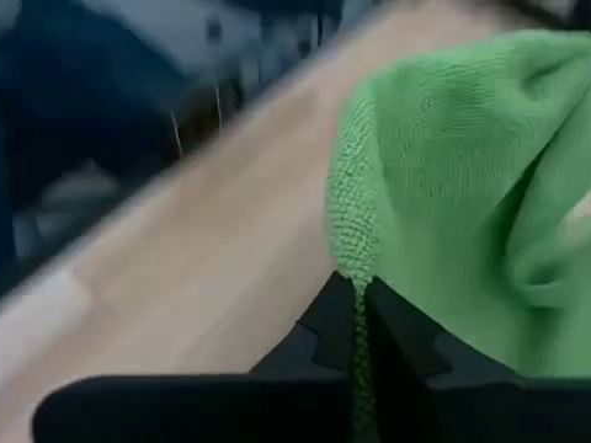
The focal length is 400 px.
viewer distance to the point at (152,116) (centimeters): 26.8
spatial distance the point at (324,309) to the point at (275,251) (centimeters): 19.8
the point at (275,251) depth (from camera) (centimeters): 27.8
